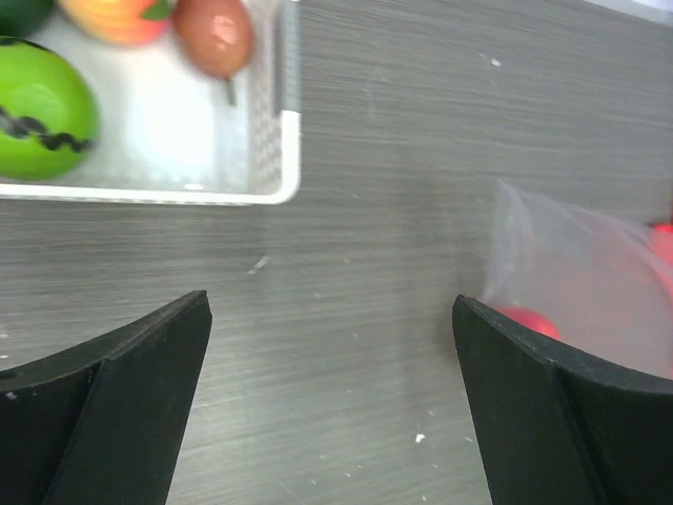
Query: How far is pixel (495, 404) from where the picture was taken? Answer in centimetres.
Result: approximately 10.9 cm
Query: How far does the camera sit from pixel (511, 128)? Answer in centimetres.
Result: approximately 47.6 cm
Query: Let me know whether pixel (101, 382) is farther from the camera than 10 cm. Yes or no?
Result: no
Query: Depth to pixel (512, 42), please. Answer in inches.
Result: approximately 18.9 in
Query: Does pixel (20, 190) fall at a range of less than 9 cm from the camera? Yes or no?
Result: no
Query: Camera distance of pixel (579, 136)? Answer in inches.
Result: approximately 20.5 in
